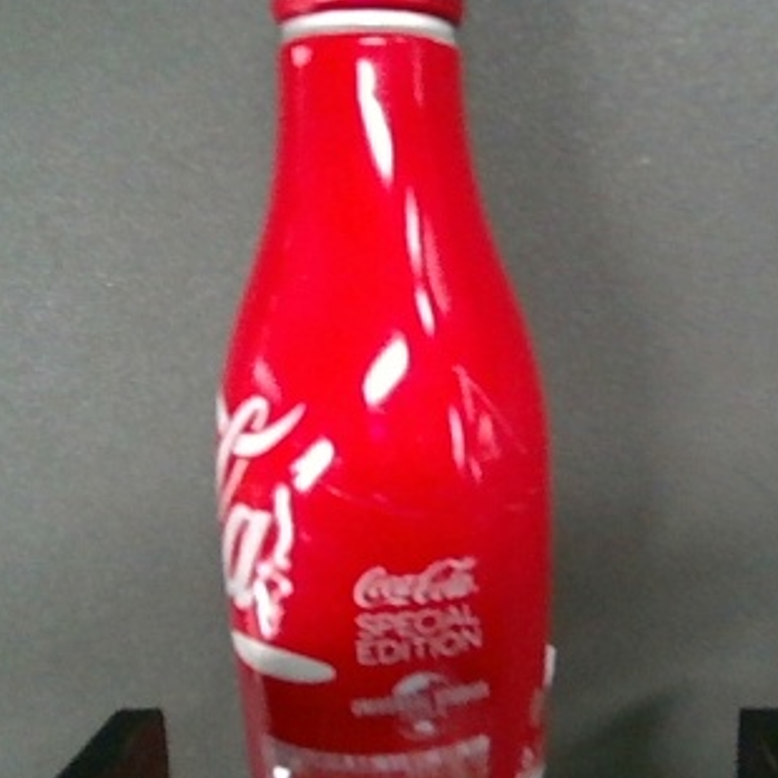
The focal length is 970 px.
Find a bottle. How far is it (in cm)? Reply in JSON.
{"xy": [382, 430], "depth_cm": 12.5}
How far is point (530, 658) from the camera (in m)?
0.142
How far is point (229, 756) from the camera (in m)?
0.188
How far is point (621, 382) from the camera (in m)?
0.174
